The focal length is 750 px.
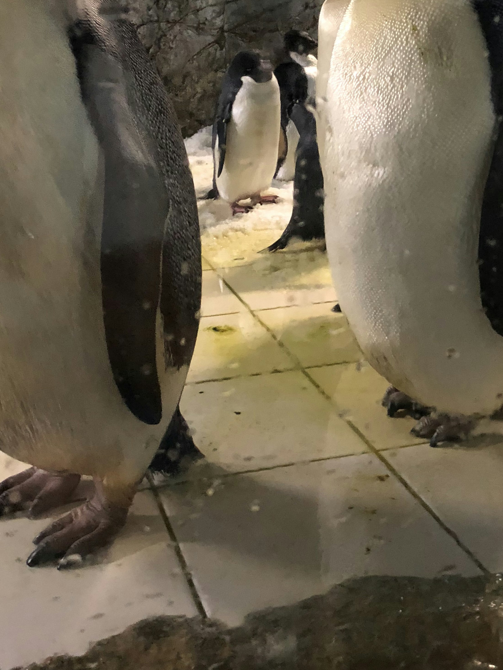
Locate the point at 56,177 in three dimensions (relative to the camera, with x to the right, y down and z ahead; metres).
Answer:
(-0.22, -0.17, 0.82)

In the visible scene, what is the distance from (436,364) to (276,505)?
13.0 inches

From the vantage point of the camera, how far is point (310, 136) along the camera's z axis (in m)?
1.58

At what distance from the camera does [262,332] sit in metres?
1.59

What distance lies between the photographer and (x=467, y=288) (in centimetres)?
110

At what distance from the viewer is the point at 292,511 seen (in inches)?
42.7

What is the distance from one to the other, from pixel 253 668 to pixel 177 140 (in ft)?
2.08

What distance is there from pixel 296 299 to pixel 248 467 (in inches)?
23.4

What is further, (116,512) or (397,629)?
(116,512)

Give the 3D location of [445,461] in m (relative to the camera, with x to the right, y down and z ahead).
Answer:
(0.31, 0.20, 1.21)

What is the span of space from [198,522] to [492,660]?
406 millimetres

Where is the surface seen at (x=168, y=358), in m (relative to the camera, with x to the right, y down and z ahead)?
(-0.11, 0.03, 1.03)

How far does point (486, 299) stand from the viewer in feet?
3.63

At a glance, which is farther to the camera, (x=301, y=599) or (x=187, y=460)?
(x=187, y=460)

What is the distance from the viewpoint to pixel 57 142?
0.81 metres

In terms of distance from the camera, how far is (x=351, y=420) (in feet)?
4.31

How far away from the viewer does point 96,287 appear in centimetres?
87

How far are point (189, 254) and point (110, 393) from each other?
0.75ft

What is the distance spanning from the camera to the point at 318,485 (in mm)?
1138

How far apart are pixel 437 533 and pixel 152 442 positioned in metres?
0.40

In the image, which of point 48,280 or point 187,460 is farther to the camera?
point 187,460
